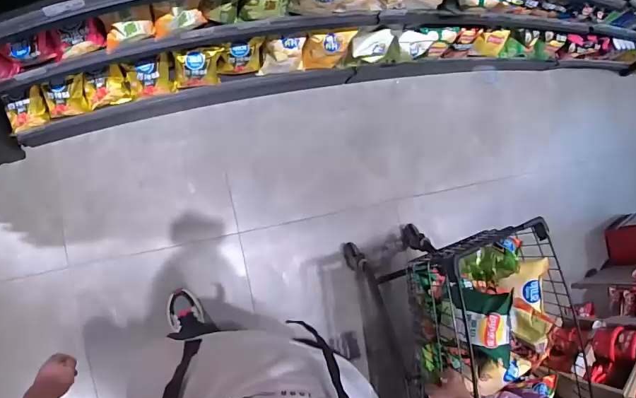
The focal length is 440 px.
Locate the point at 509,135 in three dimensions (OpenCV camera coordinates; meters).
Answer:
(0.960, -0.319, 1.979)

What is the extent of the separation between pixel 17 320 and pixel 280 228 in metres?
1.000

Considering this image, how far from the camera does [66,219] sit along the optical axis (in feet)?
4.226

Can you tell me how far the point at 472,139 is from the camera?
184.1cm

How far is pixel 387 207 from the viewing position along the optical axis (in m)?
1.609

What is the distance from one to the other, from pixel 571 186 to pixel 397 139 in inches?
50.17

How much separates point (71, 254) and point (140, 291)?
0.278 meters

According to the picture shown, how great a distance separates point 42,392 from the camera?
0.522 m

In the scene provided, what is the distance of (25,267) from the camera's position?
4.076 feet

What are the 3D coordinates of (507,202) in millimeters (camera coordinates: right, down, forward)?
(879, -9, 1860)

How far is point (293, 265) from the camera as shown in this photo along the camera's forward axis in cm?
149.6

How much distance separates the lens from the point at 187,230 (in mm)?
1386

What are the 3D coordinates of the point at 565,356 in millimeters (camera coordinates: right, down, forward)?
(1128, 596, 1577)

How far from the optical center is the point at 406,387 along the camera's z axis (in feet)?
3.841

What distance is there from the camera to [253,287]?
1.440m
